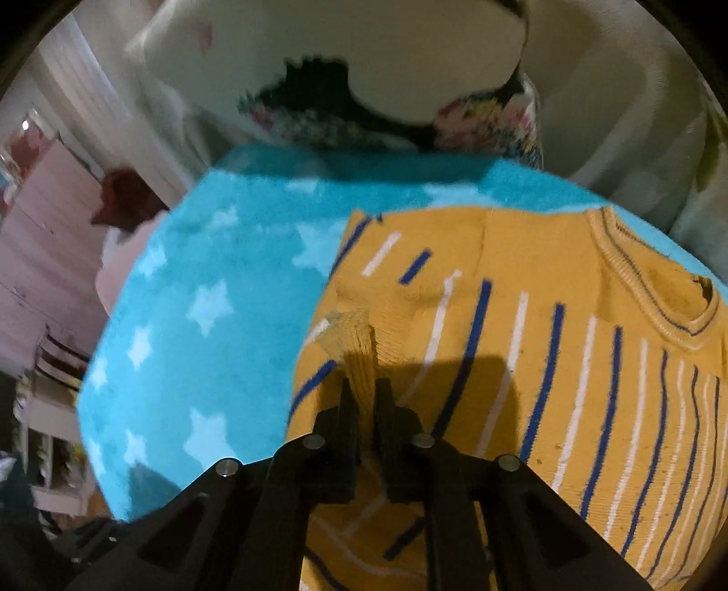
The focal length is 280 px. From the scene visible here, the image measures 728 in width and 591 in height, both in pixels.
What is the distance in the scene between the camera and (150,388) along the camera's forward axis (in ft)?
0.631

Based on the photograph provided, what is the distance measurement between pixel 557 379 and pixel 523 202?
12.5 cm

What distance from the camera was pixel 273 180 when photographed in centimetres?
24.6

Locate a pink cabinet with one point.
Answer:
(41,237)

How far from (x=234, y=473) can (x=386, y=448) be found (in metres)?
0.045

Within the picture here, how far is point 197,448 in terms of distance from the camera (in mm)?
158

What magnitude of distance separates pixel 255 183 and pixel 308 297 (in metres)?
0.163

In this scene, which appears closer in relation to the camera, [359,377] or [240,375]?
[359,377]

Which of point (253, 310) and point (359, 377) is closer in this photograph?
point (359, 377)

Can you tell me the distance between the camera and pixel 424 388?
12.5 centimetres

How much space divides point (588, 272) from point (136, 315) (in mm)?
397

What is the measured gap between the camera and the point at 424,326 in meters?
0.136

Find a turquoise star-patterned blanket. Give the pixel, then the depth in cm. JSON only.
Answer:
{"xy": [191, 291], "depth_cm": 21.9}

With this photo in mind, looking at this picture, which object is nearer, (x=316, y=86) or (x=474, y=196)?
(x=316, y=86)

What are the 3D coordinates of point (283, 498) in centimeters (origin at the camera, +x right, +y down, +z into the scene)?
(-1.9, 4.4, 5.5)

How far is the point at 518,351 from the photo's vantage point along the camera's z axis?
0.120m

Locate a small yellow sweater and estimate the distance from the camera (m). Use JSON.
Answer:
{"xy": [546, 318], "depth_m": 0.122}

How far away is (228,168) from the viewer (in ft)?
0.956

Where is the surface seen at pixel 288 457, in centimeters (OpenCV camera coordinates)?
(-2.0, 4.0, 7.0)

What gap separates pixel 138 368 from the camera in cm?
20.7
